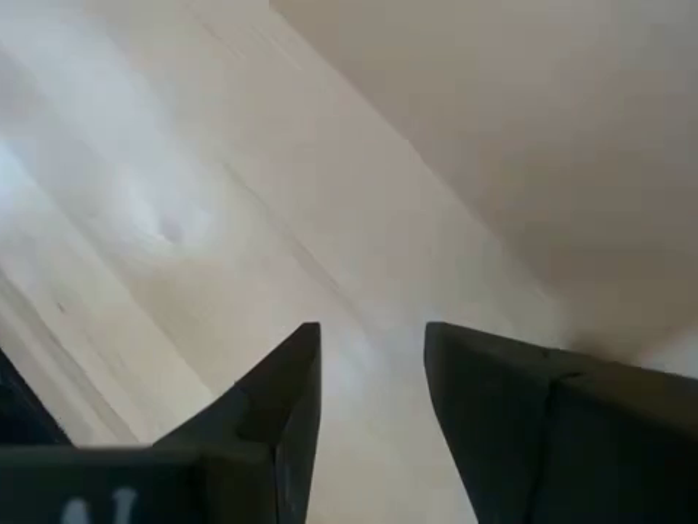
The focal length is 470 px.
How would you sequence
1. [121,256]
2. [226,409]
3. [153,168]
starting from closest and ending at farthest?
[226,409]
[153,168]
[121,256]

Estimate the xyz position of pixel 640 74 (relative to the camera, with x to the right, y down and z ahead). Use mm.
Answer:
(51, -33, 83)

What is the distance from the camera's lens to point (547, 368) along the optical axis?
0.219 feet

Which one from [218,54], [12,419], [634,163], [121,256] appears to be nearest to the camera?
[634,163]

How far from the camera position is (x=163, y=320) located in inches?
8.12

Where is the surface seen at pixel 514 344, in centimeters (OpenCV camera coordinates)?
(2.8, 1.4, 8.0)

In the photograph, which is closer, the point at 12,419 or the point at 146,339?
the point at 146,339

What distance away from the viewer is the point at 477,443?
0.273ft

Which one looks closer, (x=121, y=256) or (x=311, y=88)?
(x=311, y=88)

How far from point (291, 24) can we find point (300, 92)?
0.016 m

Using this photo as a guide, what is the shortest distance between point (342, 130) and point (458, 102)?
3.1 cm

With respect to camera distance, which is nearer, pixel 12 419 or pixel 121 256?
pixel 121 256

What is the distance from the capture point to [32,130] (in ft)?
0.676

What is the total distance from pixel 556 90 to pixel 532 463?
0.067 metres

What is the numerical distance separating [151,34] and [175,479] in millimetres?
147

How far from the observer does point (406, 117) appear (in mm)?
110

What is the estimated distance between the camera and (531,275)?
0.108m

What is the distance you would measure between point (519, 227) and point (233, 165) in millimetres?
87

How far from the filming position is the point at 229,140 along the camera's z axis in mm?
143

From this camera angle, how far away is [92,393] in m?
0.291

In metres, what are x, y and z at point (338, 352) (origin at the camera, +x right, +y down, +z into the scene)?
(-0.004, 0.029, 0.152)

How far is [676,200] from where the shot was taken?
0.287 feet
